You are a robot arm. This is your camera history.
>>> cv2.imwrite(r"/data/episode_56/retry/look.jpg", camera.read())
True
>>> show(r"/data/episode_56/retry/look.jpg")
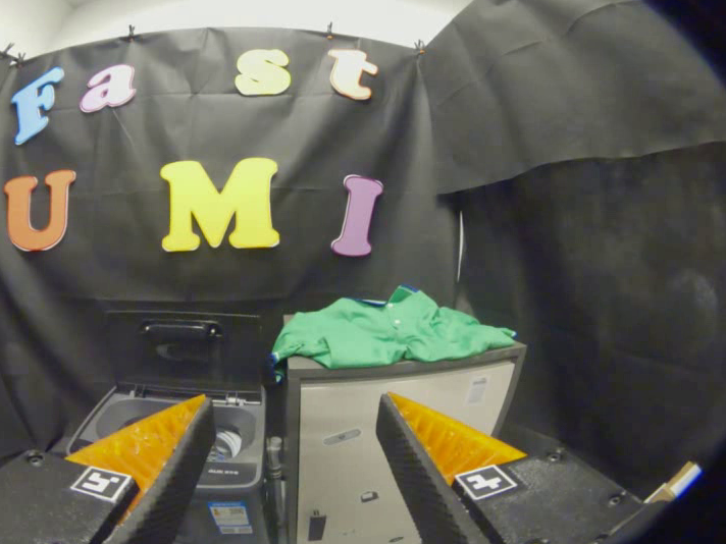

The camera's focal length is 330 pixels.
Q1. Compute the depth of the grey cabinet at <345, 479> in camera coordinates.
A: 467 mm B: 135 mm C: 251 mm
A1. A: 467 mm

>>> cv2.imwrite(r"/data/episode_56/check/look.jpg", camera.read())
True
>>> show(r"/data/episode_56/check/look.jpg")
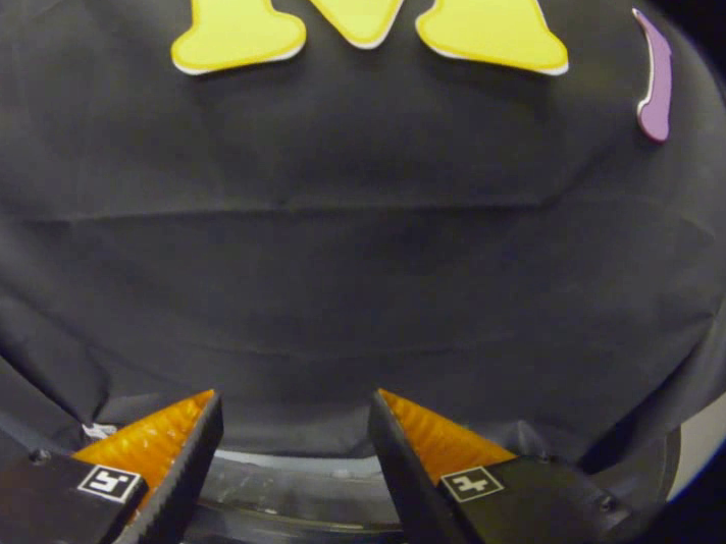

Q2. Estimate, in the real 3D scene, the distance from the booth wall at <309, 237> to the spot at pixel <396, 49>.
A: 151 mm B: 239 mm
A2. B: 239 mm

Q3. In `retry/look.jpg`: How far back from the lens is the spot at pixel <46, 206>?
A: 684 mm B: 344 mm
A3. A: 684 mm

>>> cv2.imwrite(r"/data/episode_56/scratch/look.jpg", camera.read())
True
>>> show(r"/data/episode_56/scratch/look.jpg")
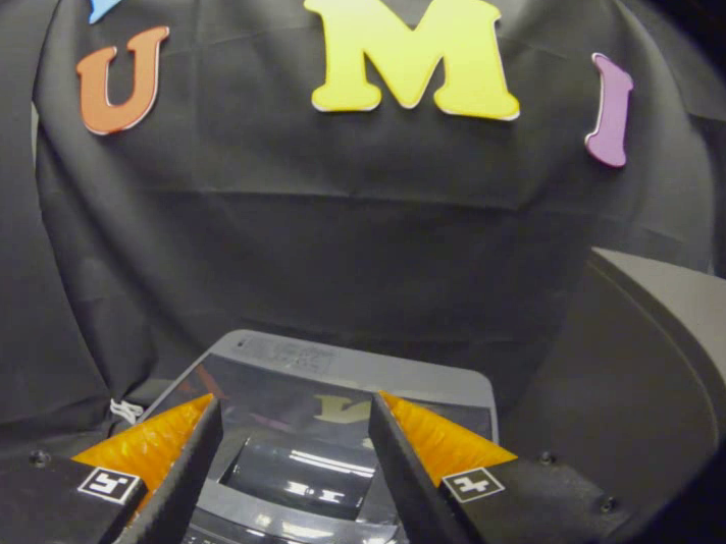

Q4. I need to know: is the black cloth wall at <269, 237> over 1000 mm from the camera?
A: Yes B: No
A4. B: No

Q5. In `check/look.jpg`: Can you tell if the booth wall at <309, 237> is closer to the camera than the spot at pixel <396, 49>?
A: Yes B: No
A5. B: No

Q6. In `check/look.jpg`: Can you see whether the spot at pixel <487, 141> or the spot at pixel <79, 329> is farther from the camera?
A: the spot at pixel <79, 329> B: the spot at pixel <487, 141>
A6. A: the spot at pixel <79, 329>

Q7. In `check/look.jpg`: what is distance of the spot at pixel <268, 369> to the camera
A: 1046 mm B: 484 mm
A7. B: 484 mm

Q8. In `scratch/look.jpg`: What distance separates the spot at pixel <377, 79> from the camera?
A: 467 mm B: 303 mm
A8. A: 467 mm

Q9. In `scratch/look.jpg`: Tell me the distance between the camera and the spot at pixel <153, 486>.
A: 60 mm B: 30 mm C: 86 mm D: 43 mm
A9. A: 60 mm

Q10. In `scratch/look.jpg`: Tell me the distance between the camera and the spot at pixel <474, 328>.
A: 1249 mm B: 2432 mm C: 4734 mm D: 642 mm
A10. D: 642 mm

